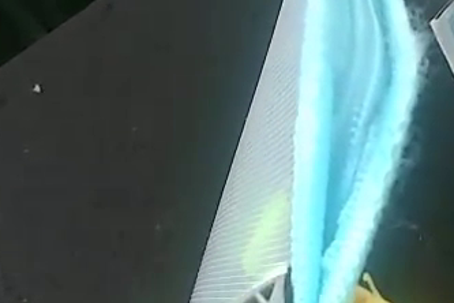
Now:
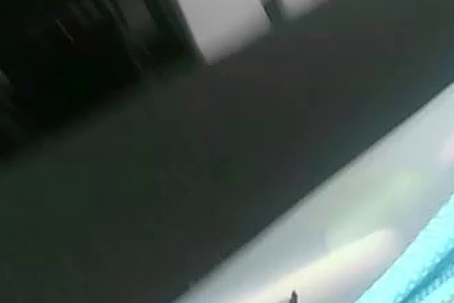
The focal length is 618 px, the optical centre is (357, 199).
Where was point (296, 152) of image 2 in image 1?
hidden
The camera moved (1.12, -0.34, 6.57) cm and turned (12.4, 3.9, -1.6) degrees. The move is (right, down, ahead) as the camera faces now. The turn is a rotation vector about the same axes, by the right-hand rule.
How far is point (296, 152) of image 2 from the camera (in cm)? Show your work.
Same point in image 1: hidden, so can't triangulate
Depth by eye ≈ 38.2 cm
